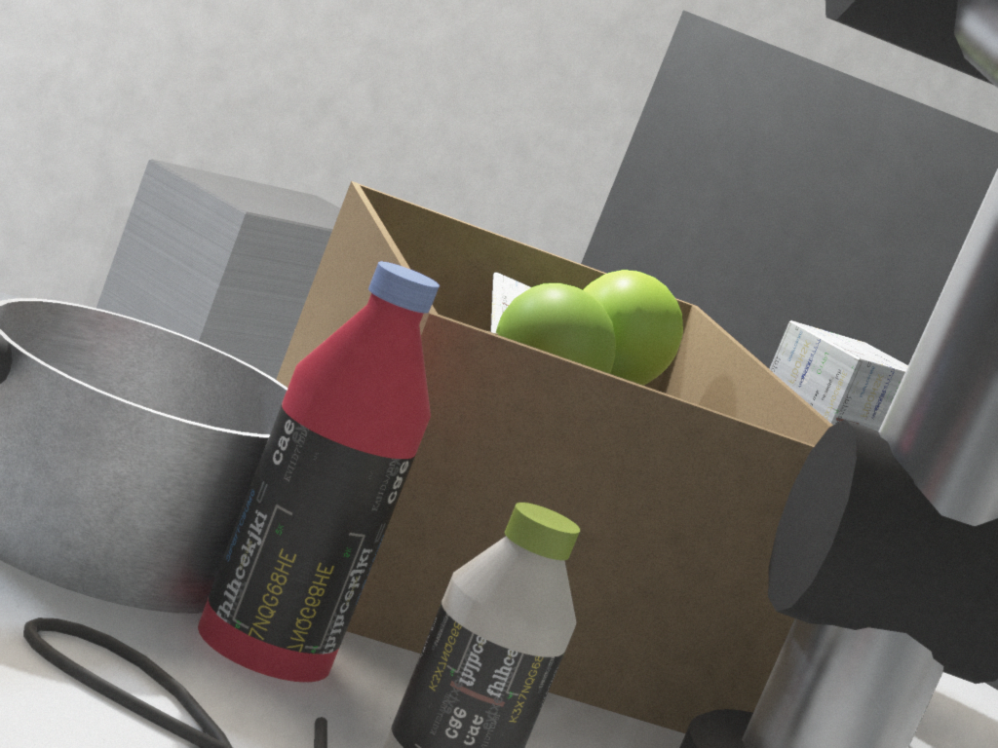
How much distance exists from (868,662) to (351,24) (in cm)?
367.6

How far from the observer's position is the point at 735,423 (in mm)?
1046

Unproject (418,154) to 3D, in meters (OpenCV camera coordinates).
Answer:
(-0.184, -0.503, 4.664)

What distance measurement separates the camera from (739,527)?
3.484 feet

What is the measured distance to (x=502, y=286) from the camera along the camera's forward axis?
1356mm

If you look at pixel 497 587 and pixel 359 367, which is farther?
pixel 359 367

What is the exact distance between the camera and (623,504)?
1047 millimetres

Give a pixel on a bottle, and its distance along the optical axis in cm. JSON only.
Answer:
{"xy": [326, 488], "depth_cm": 92.4}

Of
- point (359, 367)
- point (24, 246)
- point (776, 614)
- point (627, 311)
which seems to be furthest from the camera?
point (24, 246)

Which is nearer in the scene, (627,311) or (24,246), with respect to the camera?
(627,311)

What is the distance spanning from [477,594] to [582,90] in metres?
4.01

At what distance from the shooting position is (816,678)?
960 mm

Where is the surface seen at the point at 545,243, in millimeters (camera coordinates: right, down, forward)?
(111, -316, 4902)

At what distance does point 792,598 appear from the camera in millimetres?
950

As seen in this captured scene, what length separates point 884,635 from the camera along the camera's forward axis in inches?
37.26

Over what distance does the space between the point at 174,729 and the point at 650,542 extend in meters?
0.31

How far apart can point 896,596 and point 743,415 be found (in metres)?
0.35

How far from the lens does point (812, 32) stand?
5038 mm
